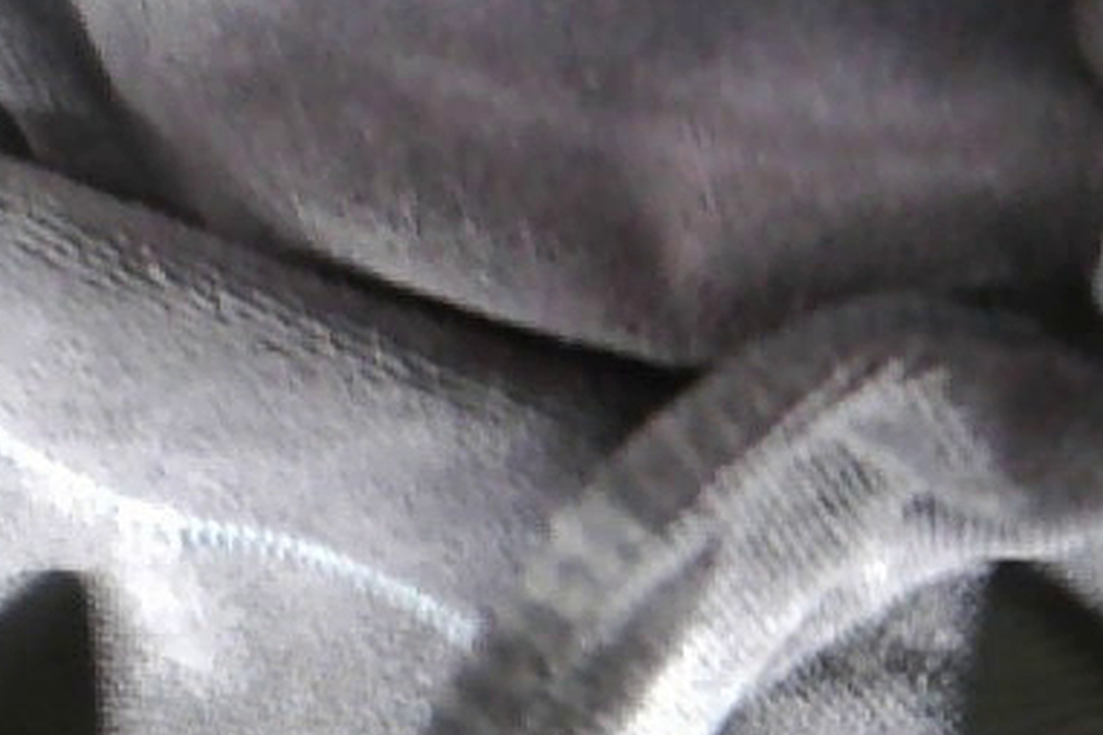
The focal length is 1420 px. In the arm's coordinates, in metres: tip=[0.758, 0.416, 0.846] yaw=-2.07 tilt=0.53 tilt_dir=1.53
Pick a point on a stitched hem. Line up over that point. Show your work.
Stitched hem: at (681, 562)
Where the gripper would land: (705, 403)
Error right in the image: about 0.012 m
Error up in the image: about 0.016 m (measured parallel to the ground, though from here the point appears below the landing spot)
Image right, in the arm's axes = (cos(yaw), sin(yaw)) = (cos(-2.07), sin(-2.07)) = (-0.479, -0.878)
Image up, in the arm's axes = (-sin(yaw), cos(yaw)) = (0.878, -0.479)
Move = error right * image right + error up * image up = 0.012 * (-0.479, -0.878) + 0.016 * (0.878, -0.479) = (0.008, -0.018) m
Target = tip + move = (0.758, 0.416) + (0.008, -0.018) = (0.766, 0.398) m
Distance to move = sqrt(0.008^2 + (-0.018)^2) = 0.01970 m
Lined up before the move (within 0.02 m)? 0.01970 < 0.02, so yes
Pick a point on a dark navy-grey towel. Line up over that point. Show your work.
Dark navy-grey towel: at (565, 96)
Where the gripper would land: (705, 403)
Error right in the image: about -0.019 m
Error up in the image: about 0.029 m
Image right, in the arm's axes = (cos(yaw), sin(yaw)) = (cos(-2.07), sin(-2.07)) = (-0.479, -0.878)
Image up, in the arm's axes = (-sin(yaw), cos(yaw)) = (0.878, -0.479)
Move = error right * image right + error up * image up = -0.019 * (-0.479, -0.878) + 0.029 * (0.878, -0.479) = (0.035, 0.003) m
Target = tip + move = (0.758, 0.416) + (0.035, 0.003) = (0.793, 0.419) m
Distance to move = sqrt(0.035^2 + 0.003^2) = 0.035 m
Lined up before the move (within 0.02 m)? 0.035 >= 0.02, so no
